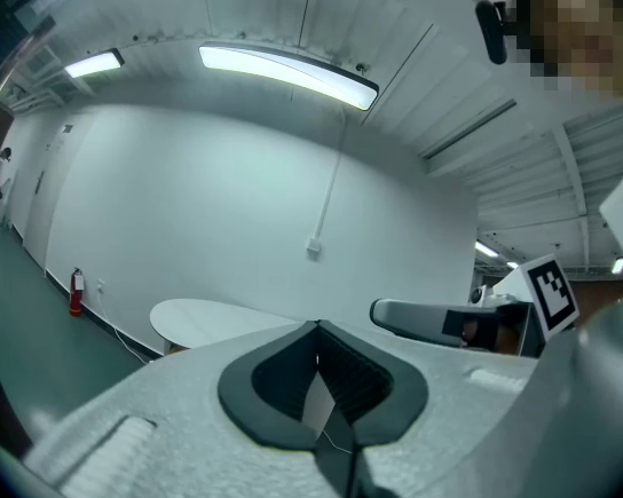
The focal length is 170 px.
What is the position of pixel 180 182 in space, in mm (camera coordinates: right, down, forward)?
(-1014, -493, 1104)

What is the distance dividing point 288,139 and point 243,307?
134.1 centimetres

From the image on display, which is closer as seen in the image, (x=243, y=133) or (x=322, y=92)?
(x=322, y=92)

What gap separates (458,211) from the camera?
5.068ft

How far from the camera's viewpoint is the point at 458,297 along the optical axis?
1.54 metres

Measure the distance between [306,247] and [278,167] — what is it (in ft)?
2.13

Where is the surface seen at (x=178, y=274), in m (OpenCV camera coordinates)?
(-0.980, 0.195, 1.107)

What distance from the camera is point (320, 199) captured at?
1.28m

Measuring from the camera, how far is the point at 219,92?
1.13 m

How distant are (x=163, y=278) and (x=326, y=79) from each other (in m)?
1.72

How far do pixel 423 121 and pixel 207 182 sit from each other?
183.3 centimetres

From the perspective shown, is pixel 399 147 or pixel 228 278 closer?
pixel 228 278

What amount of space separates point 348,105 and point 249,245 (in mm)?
1451

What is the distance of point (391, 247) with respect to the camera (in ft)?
4.53

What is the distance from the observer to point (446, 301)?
149.9 cm

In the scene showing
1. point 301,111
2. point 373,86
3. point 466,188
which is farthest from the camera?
point 466,188

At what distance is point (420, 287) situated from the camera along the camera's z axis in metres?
1.44

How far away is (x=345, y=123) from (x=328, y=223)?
97.1 cm

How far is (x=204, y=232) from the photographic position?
44.97 inches

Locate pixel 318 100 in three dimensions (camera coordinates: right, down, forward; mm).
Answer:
(49, -1343, 1248)

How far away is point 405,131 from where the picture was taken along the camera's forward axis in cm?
126.2

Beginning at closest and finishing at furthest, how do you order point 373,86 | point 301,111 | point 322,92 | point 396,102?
point 373,86 → point 322,92 → point 396,102 → point 301,111

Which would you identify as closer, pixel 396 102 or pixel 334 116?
pixel 396 102
